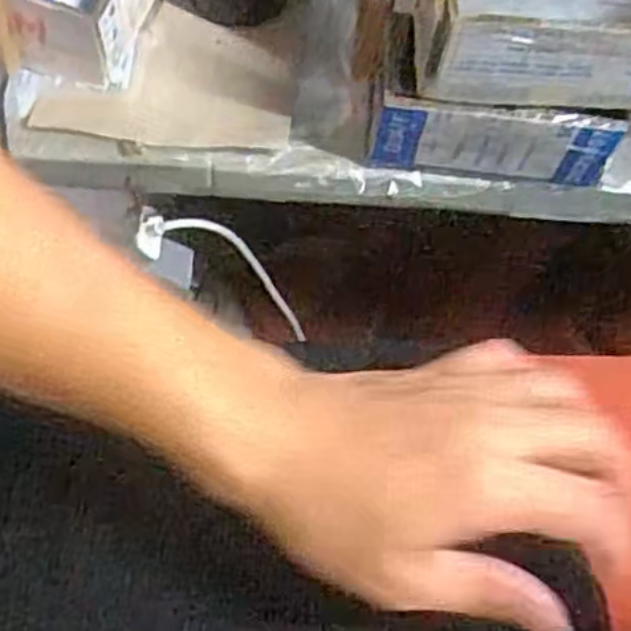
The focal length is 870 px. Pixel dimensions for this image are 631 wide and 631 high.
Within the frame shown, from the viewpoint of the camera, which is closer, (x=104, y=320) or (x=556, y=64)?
(x=104, y=320)

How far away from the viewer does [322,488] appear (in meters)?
0.297

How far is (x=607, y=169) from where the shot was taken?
60.3cm

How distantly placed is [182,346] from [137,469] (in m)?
0.115

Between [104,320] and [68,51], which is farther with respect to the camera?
[68,51]

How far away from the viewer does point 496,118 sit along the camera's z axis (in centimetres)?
53.3

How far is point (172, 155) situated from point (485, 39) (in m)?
0.232

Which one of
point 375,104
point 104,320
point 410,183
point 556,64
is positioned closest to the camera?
point 104,320

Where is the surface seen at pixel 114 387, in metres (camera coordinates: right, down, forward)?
(-0.070, 0.025, 0.302)

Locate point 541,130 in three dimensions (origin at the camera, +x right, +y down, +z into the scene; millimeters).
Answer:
(140, -115, 537)

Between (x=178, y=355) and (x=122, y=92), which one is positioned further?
(x=122, y=92)

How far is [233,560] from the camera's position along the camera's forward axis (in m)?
0.394

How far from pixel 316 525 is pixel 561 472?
86 millimetres

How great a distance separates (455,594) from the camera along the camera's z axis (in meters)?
0.311

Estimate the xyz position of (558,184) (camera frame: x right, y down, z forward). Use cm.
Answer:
(16.8, -9.1, 60.2)

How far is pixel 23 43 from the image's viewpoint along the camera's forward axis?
0.584 meters

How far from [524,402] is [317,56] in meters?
0.375

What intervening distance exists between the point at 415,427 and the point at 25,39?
1.405ft

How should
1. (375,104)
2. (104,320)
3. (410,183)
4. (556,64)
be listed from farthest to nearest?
(410,183) → (375,104) → (556,64) → (104,320)

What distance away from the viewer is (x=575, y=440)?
1.040 ft

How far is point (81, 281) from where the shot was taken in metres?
0.298

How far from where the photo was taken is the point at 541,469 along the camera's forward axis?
305 mm

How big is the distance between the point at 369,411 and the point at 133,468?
0.439 ft
